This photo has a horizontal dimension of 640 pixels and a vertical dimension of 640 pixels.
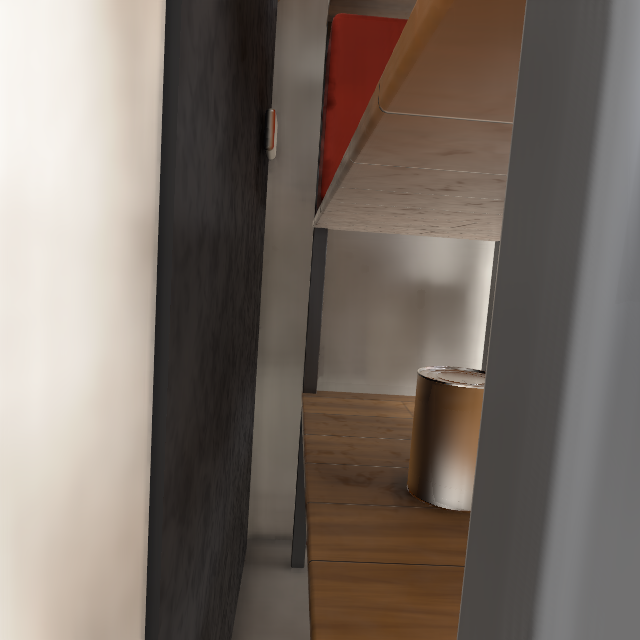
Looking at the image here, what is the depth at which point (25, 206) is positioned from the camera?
18.0cm

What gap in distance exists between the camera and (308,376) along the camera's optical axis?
1301 mm

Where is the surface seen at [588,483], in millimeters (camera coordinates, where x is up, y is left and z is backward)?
(-22, -36, -70)

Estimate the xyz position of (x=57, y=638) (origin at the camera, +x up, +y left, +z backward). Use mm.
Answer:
(-141, 116, -230)

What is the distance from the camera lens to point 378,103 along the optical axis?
0.259 metres

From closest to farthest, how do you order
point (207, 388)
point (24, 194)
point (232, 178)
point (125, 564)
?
point (24, 194)
point (125, 564)
point (207, 388)
point (232, 178)

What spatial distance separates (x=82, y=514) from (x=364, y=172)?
324 millimetres

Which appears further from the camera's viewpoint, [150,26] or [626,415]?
[150,26]

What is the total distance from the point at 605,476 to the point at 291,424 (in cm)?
141.7

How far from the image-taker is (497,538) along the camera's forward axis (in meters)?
0.090

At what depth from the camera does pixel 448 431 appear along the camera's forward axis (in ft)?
2.357

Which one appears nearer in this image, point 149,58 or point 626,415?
point 626,415

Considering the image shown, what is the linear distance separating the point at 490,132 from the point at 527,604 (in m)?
0.258

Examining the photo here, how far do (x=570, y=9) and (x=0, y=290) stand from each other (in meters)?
0.171

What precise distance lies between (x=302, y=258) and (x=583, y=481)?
4.422 ft

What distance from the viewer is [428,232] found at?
1.152 metres

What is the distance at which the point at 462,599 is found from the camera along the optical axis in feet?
0.345

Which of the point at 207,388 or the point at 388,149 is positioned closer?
the point at 388,149

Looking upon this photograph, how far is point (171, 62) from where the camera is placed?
0.341m

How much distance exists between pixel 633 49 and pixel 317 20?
1.465 metres

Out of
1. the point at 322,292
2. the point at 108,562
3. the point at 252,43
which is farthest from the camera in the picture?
the point at 322,292

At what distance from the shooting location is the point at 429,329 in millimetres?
1442

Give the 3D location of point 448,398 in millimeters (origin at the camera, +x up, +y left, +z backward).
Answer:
(-108, -176, -715)
